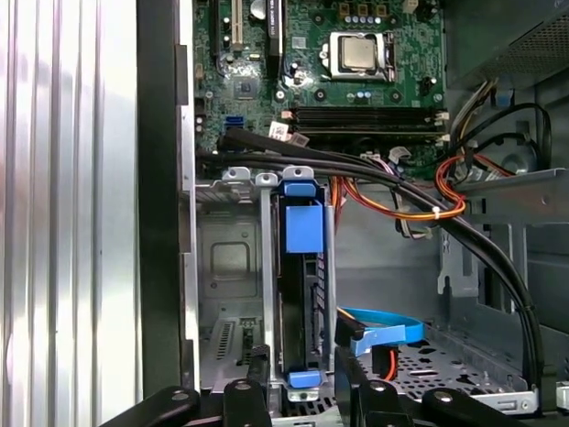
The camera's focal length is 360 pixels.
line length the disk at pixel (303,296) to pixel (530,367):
0.154 m
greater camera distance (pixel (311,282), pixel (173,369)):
pixel (311,282)
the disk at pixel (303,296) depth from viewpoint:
0.205 m
